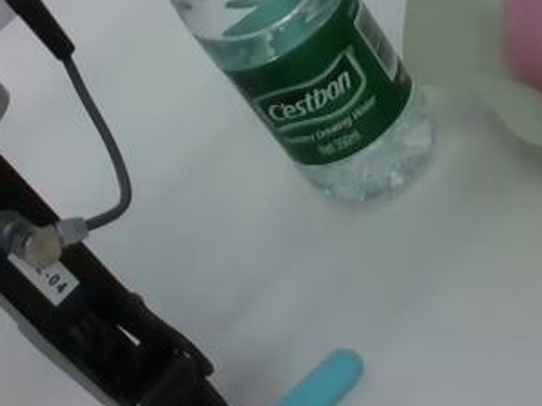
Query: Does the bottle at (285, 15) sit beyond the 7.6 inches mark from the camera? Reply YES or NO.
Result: YES
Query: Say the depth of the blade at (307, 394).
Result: 15.0 inches
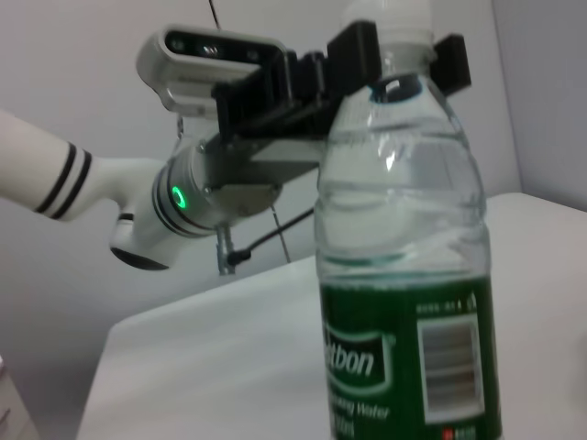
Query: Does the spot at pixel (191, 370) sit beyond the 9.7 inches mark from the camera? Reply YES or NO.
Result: YES
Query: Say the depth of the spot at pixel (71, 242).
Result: 28.2 inches
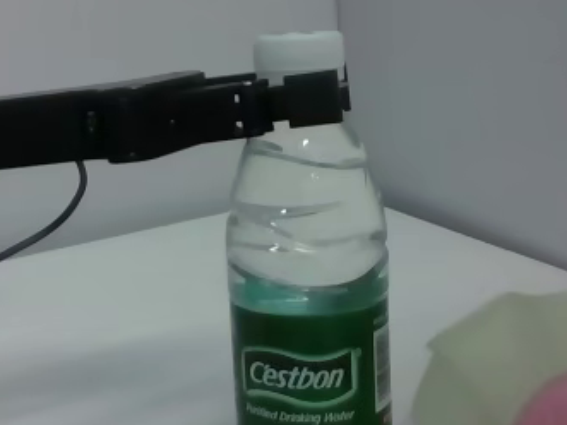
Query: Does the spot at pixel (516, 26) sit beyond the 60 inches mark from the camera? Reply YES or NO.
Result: NO
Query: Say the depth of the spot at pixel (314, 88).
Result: 13.7 inches
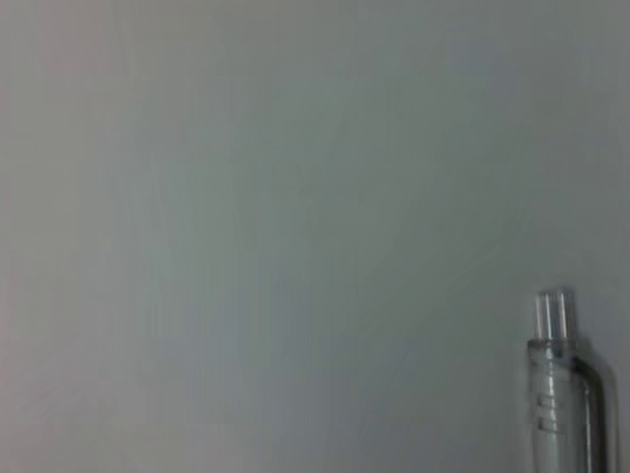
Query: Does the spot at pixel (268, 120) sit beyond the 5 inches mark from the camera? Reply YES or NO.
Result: YES
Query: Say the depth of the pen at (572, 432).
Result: 7.3 inches
